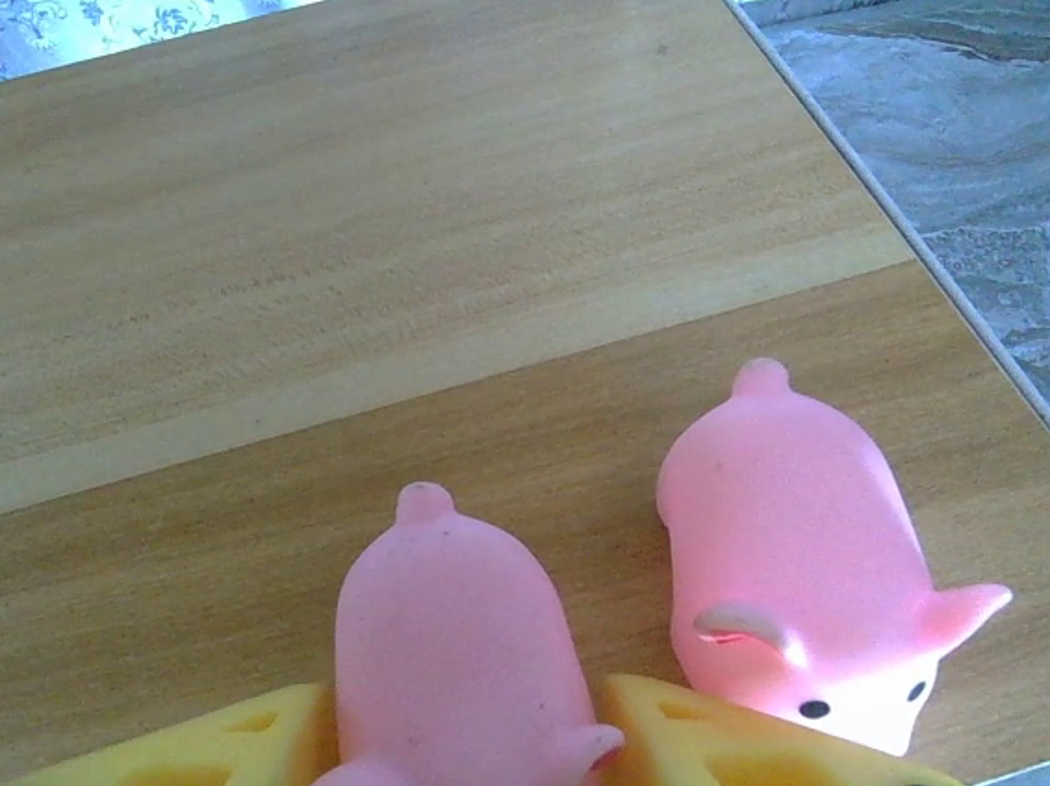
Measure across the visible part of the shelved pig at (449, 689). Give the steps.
True span ≈ 2.9 cm
Edges: (336, 671), (594, 713)
Span in the image = √((594 - 336)² + (713 - 671)²) = 261 px
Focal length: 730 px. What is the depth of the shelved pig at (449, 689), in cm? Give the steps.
Depth = focal length × true span / span in the image = 730 × 2.9 / 261 = 8.1 cm
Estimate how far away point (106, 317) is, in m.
0.138
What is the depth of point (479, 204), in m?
0.143
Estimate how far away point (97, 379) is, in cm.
13.2
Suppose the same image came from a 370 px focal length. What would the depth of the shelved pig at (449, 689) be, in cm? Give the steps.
Depth = focal length × true span / span in the image = 370 × 2.9 / 261 = 4.1 cm
